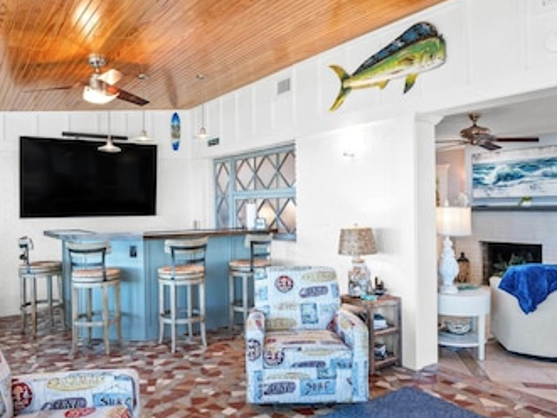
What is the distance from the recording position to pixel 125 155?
269 inches

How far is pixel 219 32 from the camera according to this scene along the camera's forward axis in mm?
3940

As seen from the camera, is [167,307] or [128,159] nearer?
[167,307]

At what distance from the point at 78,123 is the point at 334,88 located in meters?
3.99

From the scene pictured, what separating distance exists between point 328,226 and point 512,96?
2.11m

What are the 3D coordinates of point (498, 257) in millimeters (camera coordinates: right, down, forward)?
(3623, 801, 7821)

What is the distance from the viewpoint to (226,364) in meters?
4.07

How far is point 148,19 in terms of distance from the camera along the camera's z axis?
3527 millimetres

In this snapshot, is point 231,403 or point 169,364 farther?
point 169,364

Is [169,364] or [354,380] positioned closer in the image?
[354,380]

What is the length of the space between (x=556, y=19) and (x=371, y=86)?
60.5 inches

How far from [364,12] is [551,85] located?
1.45 m

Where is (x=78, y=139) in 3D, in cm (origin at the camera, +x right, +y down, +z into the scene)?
(-286, -99, 657)

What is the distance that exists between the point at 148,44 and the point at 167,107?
9.25 feet

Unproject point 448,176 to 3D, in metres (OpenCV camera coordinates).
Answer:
(3.02, -0.58, 8.48)

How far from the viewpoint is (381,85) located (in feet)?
13.7

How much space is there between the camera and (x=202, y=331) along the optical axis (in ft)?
15.2

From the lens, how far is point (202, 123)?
22.1 feet

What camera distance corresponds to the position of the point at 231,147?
6.14 m

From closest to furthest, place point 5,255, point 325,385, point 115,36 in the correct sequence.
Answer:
1. point 325,385
2. point 115,36
3. point 5,255

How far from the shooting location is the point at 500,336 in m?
4.51

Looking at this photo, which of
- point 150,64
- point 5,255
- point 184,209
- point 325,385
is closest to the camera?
point 325,385

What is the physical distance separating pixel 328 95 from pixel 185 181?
10.9 ft
